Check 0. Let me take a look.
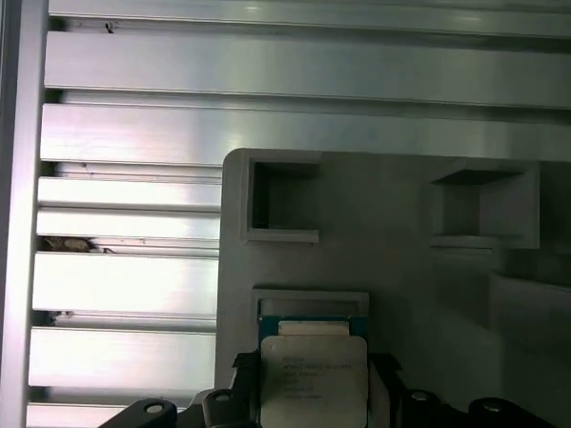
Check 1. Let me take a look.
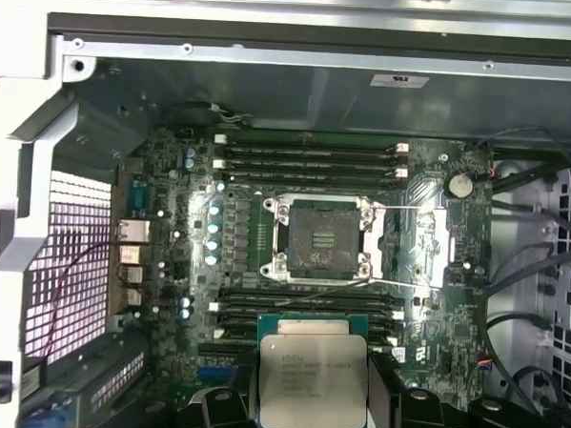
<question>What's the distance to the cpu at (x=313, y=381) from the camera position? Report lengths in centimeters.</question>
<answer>about 14.5 centimeters</answer>
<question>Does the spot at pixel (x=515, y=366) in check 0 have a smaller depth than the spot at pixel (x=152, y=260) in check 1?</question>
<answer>yes</answer>
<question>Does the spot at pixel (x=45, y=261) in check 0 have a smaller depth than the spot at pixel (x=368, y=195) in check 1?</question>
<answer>yes</answer>
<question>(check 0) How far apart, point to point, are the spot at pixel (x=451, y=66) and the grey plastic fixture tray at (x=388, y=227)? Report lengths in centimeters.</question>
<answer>about 9.6 centimeters</answer>
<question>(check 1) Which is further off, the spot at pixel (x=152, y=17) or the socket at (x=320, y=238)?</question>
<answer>the socket at (x=320, y=238)</answer>
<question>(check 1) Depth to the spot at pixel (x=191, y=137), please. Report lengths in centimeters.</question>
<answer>about 32.5 centimeters</answer>
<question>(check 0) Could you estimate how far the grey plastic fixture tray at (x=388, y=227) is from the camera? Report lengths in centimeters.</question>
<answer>about 19.4 centimeters</answer>
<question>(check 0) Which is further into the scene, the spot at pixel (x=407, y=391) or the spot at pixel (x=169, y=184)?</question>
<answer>the spot at pixel (x=169, y=184)</answer>
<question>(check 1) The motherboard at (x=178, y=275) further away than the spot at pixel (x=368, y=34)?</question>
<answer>yes</answer>
